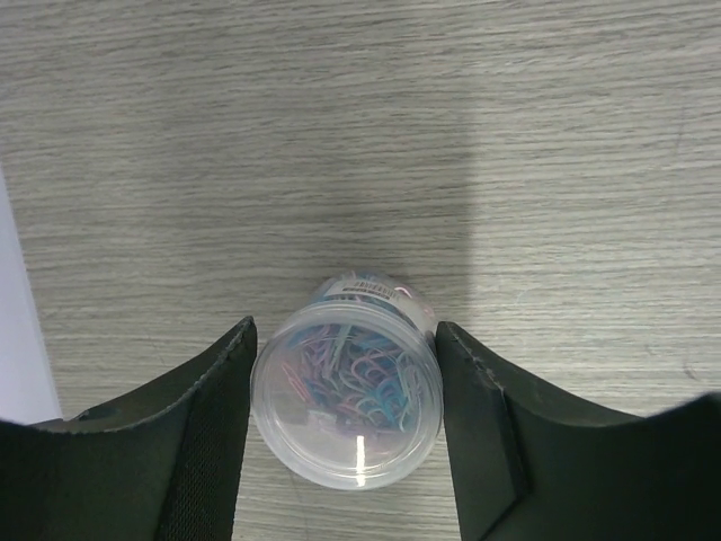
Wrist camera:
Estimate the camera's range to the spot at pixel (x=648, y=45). 5.7 inches
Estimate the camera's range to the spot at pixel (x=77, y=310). 7.9 inches
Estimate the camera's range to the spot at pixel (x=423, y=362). 5.1 inches
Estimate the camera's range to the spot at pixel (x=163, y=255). 7.4 inches
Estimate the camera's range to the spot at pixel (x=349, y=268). 7.0 inches
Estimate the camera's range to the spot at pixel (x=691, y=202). 6.1 inches
